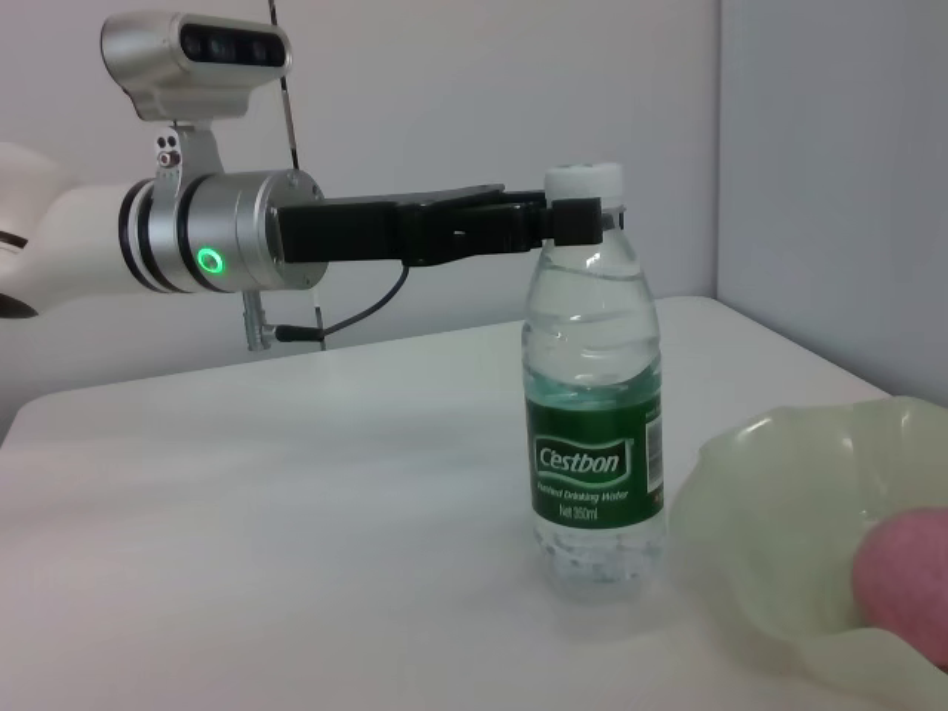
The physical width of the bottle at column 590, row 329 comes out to 5 cm.
